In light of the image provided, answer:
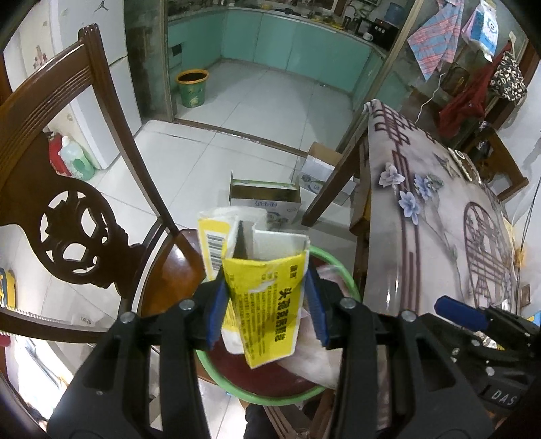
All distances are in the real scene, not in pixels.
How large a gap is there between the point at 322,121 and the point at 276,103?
44.0 centimetres

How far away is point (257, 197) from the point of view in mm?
942

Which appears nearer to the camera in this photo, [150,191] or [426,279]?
[426,279]

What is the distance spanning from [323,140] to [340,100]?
90.2cm

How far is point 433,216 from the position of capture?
12.08 inches

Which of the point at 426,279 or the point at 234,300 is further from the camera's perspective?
the point at 426,279

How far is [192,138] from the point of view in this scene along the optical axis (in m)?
1.29

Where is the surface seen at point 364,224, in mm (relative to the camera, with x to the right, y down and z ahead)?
(177, 23, 359)

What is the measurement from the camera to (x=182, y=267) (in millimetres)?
505

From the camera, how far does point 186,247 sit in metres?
0.53

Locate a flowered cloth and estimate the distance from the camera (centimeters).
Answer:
(422, 236), 27.5 centimeters

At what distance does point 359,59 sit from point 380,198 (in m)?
2.26

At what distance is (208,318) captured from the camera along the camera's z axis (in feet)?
0.24

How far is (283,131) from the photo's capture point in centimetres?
146.7

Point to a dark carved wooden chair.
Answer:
(68,219)

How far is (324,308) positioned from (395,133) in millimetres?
502

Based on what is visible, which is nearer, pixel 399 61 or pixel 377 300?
pixel 377 300

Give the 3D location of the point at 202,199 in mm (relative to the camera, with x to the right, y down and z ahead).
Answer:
(-357, -69, 1078)

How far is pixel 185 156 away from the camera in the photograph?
120.0 centimetres
